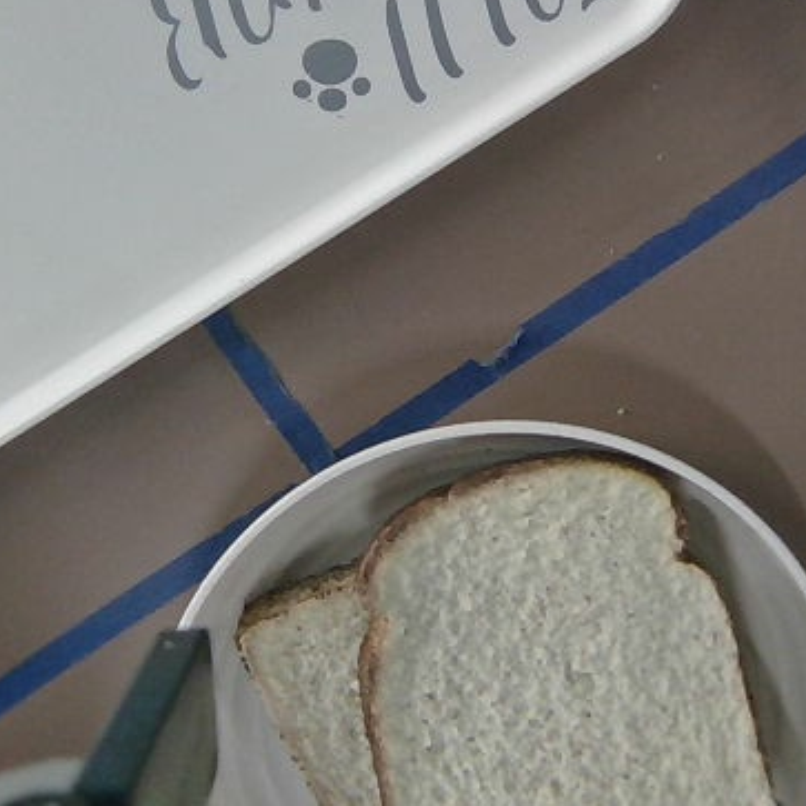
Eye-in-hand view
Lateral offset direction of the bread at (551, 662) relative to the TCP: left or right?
right
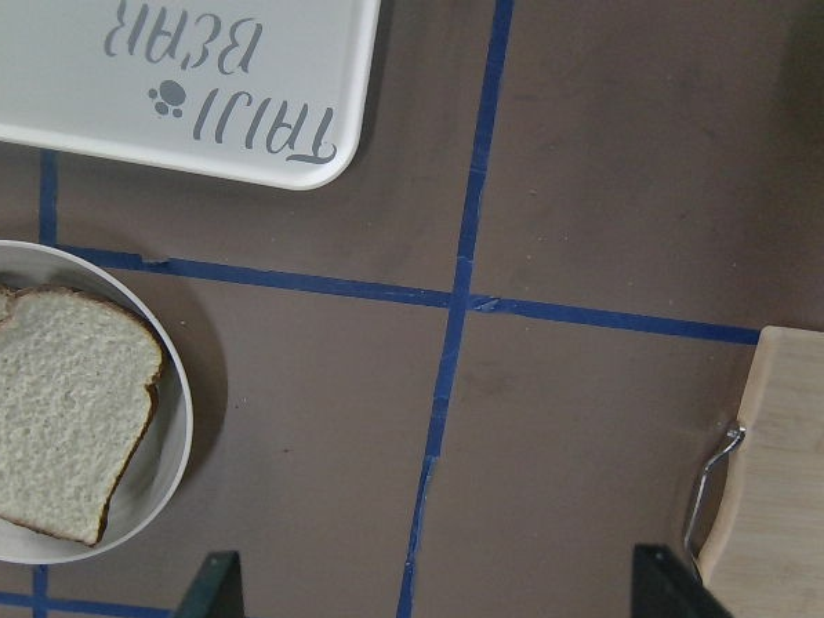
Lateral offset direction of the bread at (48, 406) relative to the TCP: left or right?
left
